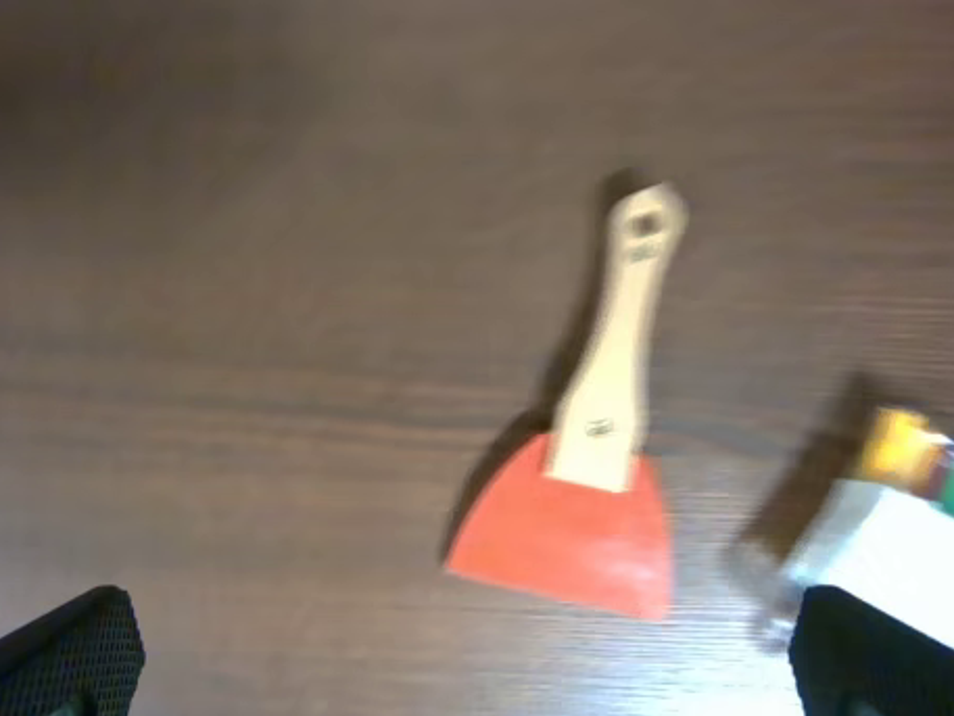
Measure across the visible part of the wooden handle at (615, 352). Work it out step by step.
Physical size ~ 13.0 cm
Endpoints: (586, 486), (653, 186)
Apparent size = sqrt((653 - 586)**2 + (486 - 186)**2) = 307 px
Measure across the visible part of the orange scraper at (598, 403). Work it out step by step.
Physical size ~ 18.1 cm
Endpoints: (554, 598), (648, 189)
Apparent size = sqrt((648 - 554)**2 + (598 - 189)**2) = 420 px
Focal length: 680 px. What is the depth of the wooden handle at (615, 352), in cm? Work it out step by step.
Depth = focal length * physical size / apparent size = 680 * 13.0 / 307 = 28.8 cm
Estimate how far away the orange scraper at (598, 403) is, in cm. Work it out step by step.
Depth = focal length * physical size / apparent size = 680 * 18.1 / 420 = 29.3 cm
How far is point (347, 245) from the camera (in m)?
0.304
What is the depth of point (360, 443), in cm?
30.3
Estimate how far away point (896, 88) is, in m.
0.305
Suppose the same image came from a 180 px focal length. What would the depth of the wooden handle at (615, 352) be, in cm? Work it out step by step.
Depth = focal length * physical size / apparent size = 180 * 13.0 / 307 = 7.6 cm
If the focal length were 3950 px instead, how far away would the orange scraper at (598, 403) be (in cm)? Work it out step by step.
Depth = focal length * physical size / apparent size = 3950 * 18.1 / 420 = 170.2 cm
